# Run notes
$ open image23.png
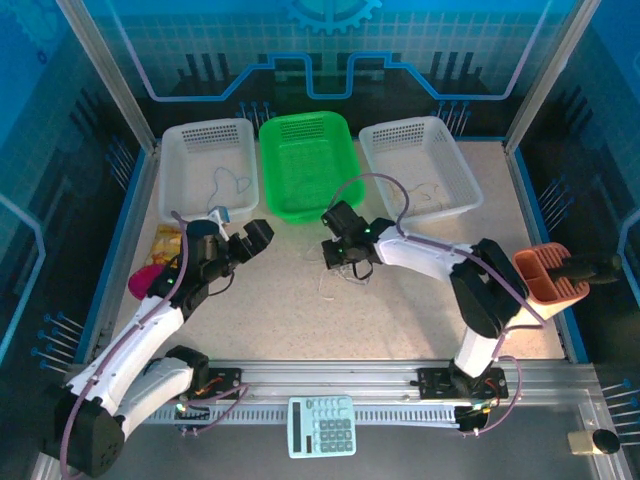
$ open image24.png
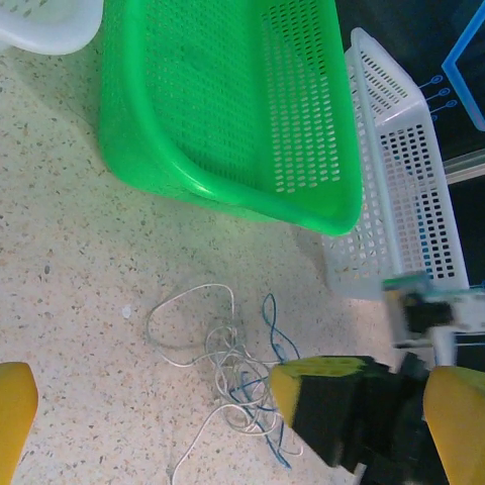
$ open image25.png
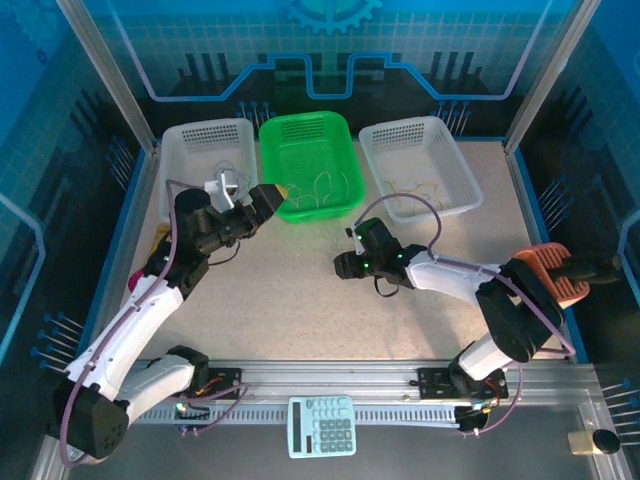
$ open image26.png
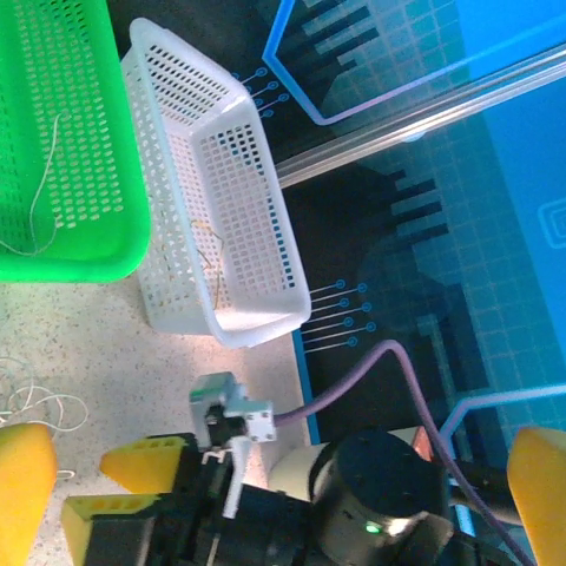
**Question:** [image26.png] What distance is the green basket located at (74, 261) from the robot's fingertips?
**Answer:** about 26.4 cm

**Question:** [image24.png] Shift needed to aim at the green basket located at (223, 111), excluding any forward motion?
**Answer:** left: 0.7 cm, up: 0.8 cm

